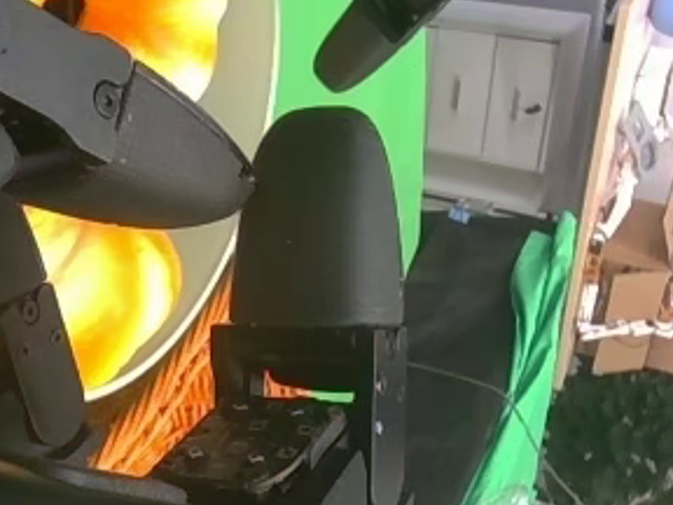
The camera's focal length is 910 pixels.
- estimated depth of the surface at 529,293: 129 centimetres
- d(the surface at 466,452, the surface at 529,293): 28 centimetres
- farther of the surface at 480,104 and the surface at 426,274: the surface at 480,104
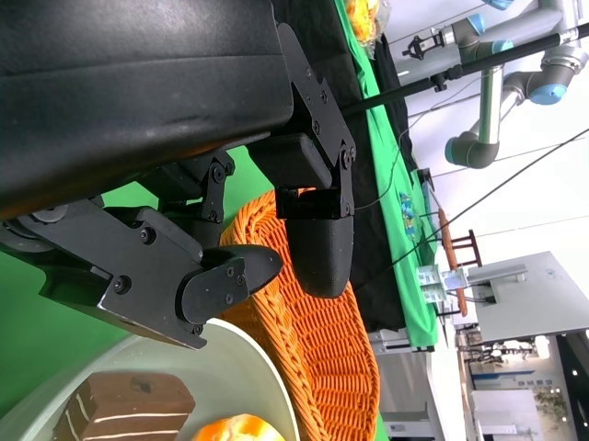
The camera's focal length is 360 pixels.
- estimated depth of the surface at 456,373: 149 centimetres
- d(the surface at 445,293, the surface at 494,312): 43 centimetres
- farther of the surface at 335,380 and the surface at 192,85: the surface at 335,380
